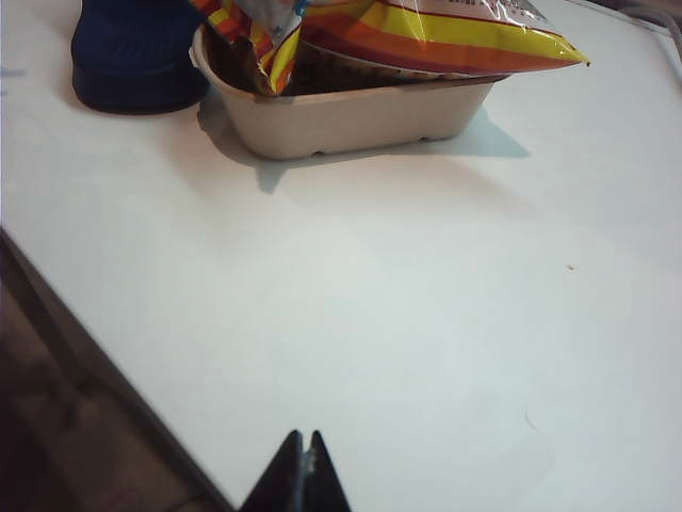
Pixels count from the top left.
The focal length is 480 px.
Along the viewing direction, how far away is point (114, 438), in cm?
Roughly 87.8 cm.
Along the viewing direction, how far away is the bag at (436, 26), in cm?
Roughly 22.9 cm.
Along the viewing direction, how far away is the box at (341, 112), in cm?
Roughly 25.9 cm.
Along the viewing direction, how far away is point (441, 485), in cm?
Roughly 16.9 cm.
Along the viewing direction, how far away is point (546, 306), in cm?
Roughly 22.7 cm.
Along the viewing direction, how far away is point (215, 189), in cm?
Roughly 26.5 cm.
